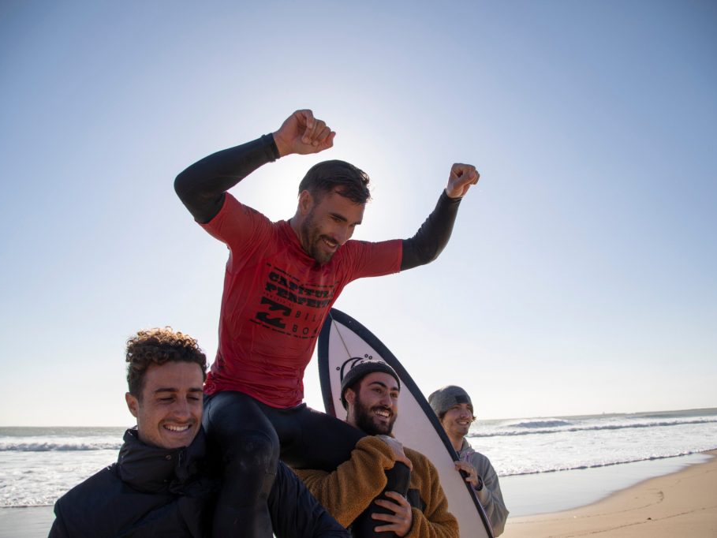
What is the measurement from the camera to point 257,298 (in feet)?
8.06

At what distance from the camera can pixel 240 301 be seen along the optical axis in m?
2.47

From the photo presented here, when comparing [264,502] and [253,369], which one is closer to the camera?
[264,502]

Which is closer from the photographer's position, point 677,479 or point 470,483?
point 470,483

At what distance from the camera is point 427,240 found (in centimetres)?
311

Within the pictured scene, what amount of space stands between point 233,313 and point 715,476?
11.5 meters

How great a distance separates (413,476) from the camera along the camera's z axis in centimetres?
287

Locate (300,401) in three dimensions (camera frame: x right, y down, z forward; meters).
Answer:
(-0.29, 0.66, 2.65)

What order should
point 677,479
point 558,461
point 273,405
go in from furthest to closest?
point 558,461, point 677,479, point 273,405

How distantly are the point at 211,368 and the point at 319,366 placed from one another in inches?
85.6

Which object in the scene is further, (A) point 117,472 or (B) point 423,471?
(B) point 423,471

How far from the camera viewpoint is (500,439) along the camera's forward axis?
68.2 ft

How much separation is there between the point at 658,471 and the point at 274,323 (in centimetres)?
1200

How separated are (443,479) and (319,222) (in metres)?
2.70

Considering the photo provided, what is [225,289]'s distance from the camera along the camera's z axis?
8.39 ft

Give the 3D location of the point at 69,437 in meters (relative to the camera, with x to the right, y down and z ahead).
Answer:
(-12.33, 7.19, 22.51)

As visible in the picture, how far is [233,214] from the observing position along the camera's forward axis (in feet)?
7.45

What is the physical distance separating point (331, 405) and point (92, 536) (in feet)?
8.89

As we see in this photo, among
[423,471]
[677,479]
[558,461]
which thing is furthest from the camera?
[558,461]

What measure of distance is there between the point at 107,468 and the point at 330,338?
2.99 m

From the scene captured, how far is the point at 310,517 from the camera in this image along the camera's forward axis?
2.11 m

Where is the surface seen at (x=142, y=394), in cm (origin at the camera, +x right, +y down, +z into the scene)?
(-86, 50, 210)

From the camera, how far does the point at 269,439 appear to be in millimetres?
2005
